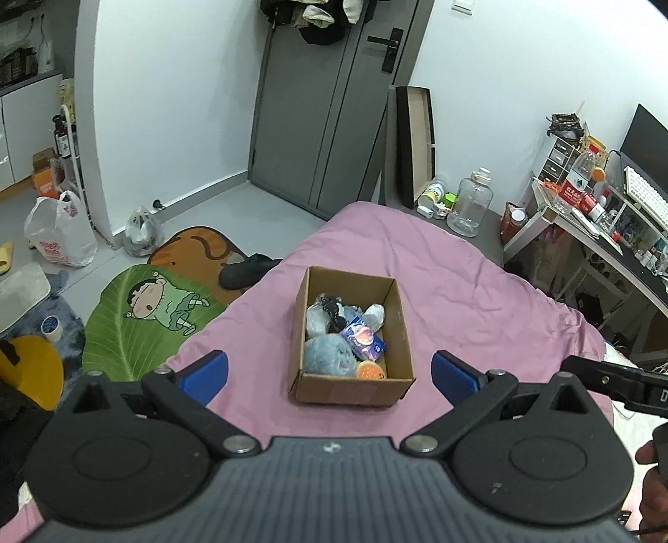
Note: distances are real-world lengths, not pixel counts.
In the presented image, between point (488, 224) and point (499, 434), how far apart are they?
1.196m

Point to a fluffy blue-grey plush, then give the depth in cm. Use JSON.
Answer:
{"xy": [328, 355], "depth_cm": 40.2}

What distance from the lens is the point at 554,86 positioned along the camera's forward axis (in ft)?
2.536

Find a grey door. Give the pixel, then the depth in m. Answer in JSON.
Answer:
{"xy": [334, 104], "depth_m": 1.301}

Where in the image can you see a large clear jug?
(470, 204)

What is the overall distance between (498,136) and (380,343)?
1.036m

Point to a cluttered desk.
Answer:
[606, 216]

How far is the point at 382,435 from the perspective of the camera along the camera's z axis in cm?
41.6

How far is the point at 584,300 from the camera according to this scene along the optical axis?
1.054 metres

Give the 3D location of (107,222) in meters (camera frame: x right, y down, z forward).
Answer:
(-0.974, -0.247, 1.080)

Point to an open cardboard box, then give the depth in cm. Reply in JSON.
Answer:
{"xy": [401, 330], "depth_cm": 46.4}

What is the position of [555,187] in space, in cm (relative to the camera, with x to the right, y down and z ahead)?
(78.1, -32.0, 84.4)

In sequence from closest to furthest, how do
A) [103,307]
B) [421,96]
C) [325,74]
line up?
[103,307] < [421,96] < [325,74]

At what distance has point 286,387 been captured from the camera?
0.445 m

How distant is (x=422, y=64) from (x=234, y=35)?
85.8 cm

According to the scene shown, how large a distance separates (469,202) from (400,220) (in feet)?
0.926

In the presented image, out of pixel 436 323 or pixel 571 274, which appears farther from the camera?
pixel 571 274

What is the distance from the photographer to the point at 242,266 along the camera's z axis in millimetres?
1177

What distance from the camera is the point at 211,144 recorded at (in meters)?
1.390

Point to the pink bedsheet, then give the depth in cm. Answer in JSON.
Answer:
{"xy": [480, 301], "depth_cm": 67.8}

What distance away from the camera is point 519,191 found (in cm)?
109.0

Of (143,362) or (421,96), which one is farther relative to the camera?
(421,96)

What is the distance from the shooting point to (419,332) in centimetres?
57.3
